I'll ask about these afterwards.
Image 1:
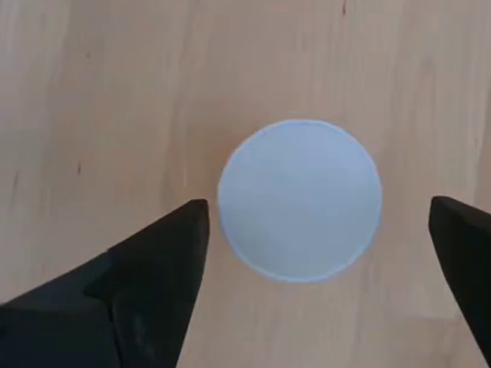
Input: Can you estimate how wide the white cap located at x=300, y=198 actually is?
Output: 0.044 m.
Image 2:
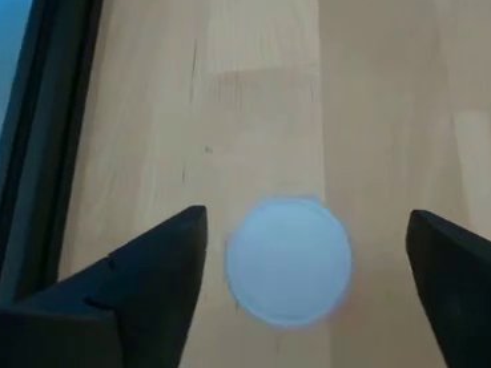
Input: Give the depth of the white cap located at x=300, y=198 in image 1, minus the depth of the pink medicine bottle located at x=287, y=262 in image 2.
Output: 0.022 m.
